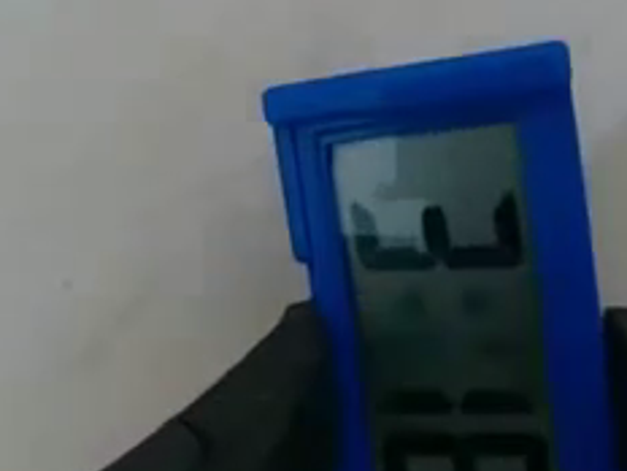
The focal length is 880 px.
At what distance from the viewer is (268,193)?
0.413 feet

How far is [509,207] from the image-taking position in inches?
3.83

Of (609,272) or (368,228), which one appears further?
(609,272)

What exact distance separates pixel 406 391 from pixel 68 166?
2.34 inches

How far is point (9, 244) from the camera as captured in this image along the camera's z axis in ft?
0.420

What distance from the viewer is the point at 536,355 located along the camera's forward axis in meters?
0.098

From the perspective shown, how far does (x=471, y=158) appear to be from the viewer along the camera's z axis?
0.321 ft

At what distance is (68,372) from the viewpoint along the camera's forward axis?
0.417ft

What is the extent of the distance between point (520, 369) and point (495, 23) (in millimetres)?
53

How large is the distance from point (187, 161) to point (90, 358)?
1.21 inches

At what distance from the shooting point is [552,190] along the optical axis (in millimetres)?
94

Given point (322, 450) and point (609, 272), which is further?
point (609, 272)

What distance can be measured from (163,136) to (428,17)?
0.042 metres

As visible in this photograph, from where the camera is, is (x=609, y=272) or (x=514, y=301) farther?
(x=609, y=272)

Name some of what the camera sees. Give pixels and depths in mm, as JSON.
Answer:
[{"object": "blue block", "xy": [447, 326], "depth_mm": 100}]

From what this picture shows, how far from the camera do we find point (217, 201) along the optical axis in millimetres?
126

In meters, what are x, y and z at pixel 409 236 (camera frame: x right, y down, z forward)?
(0.011, 0.000, 0.100)

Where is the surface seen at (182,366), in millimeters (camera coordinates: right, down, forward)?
(-18, 18, 126)
